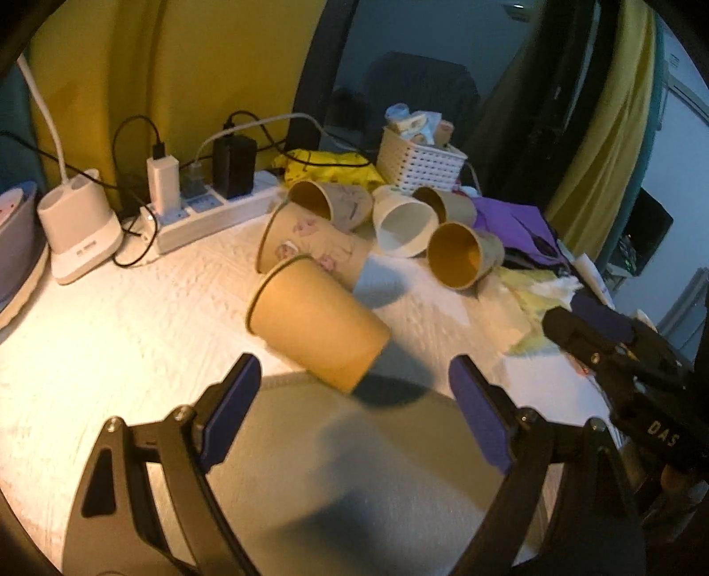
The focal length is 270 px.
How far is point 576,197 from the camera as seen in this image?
0.665 metres

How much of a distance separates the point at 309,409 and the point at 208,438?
10.4 cm

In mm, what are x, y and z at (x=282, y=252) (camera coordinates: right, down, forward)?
(-54, -26, 201)

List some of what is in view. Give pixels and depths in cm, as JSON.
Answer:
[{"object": "plain brown cup", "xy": [315, 327], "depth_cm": 15.2}, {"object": "ripple-textured white tabletop", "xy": [133, 318], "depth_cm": 16.9}]

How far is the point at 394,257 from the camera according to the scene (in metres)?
0.307

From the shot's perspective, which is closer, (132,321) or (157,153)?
(132,321)

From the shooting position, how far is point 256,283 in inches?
9.21

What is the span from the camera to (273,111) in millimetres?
269

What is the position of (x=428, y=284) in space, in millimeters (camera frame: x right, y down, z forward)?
(82, -2, 287)

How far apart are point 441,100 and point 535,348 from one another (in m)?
0.533

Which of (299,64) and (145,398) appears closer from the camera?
(145,398)

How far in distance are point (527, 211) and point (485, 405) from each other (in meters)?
0.498

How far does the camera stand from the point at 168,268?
216mm

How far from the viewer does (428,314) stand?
0.834ft

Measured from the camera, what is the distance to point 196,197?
10.19 inches

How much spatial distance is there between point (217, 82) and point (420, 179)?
280 mm

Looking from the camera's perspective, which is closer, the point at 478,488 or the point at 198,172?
the point at 478,488

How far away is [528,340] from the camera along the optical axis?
0.706 ft
